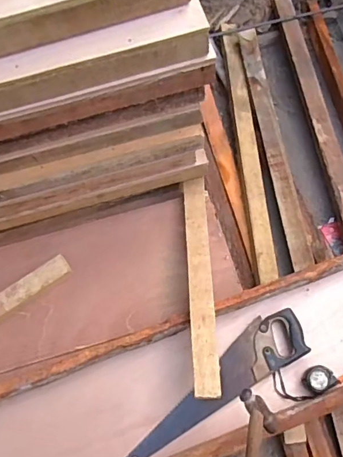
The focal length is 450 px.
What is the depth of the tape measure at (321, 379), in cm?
100.7
